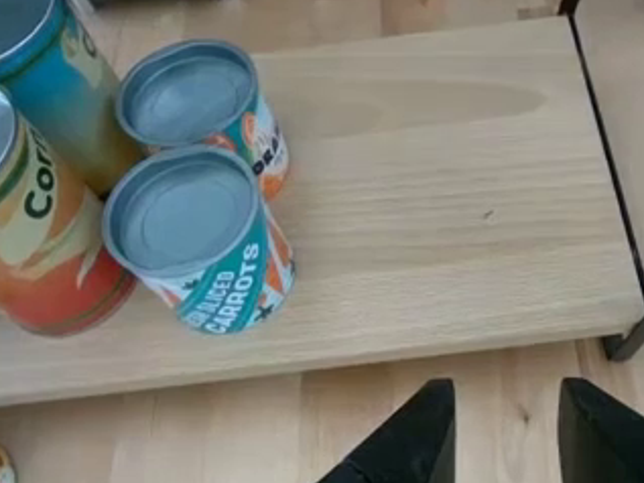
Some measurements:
### Distance of the spot at (533, 25) from the lens? I need it in mm. Answer in JSON.
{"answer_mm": 375}

### How far do you reckon the spot at (533, 25) is from the spot at (68, 408)? I need it in mm. Answer in JSON.
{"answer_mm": 331}

### Which has the larger depth value, the spot at (70, 136) or the spot at (273, 100)? Answer in JSON.
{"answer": "spot at (273, 100)"}

### How far does the camera sit from the spot at (514, 173)? I need it in mm. Answer in JSON.
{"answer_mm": 325}

### The spot at (68, 408): more than 700 millimetres from the lens or not? Answer in JSON.
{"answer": false}

### Could you tell me how far apart the spot at (131, 143) and the spot at (70, 136) really are? I need it in mm. Answer in JSON.
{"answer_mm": 35}

### Tell me the distance from the viewpoint to the spot at (131, 143). I need it in mm. Answer in JSON.
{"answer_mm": 355}

### is the spot at (541, 78) further away than 200 millimetres from cam
Answer in JSON.
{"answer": true}

